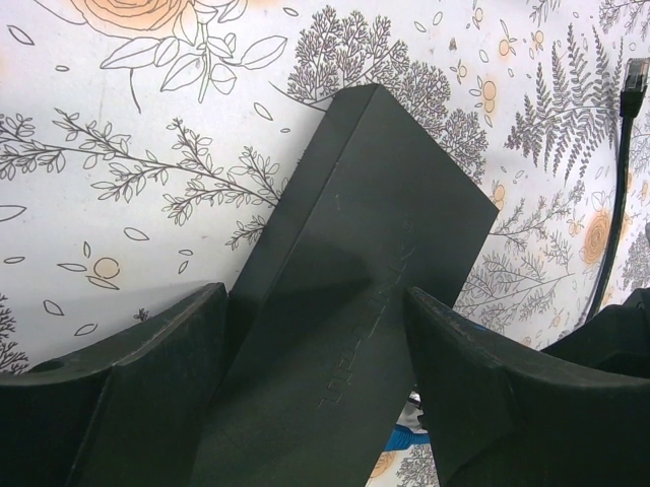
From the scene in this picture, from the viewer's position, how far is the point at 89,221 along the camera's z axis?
0.12m

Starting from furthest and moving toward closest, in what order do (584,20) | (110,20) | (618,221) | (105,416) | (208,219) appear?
(618,221), (584,20), (208,219), (110,20), (105,416)

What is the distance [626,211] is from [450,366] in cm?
35.3

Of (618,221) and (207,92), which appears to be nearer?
(207,92)

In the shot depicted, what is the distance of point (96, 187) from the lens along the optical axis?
0.12m

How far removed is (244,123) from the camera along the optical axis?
14.3 cm

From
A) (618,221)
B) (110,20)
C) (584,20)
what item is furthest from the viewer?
(618,221)

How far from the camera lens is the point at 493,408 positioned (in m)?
0.07

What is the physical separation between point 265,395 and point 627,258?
1.276 ft

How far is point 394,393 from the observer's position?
0.604 ft

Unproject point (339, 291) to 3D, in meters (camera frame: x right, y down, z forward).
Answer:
(0.009, 0.017, 0.152)

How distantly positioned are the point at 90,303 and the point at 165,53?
8.4cm

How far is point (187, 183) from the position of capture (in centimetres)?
13.7

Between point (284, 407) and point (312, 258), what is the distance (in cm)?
5.8

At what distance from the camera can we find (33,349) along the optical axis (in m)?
0.12

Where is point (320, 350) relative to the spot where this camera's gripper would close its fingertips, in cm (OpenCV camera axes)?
(0.3, 2.2, 0.4)

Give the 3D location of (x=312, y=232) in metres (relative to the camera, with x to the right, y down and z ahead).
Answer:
(-0.002, -0.005, 0.140)

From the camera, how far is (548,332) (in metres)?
0.32

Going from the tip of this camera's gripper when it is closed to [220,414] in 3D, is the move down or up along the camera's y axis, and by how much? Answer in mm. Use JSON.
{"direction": "down", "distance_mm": 40}

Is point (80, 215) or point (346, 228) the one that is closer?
point (80, 215)

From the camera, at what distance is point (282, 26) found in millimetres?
143

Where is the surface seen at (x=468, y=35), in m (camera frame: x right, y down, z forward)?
(0.075, -0.105, 0.195)

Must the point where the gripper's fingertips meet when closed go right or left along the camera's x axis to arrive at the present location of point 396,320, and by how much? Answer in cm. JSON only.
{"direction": "right", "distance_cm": 3.6}

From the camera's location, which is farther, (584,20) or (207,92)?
(584,20)

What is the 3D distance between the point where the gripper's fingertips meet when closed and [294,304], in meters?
0.01

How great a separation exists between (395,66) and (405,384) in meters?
0.14
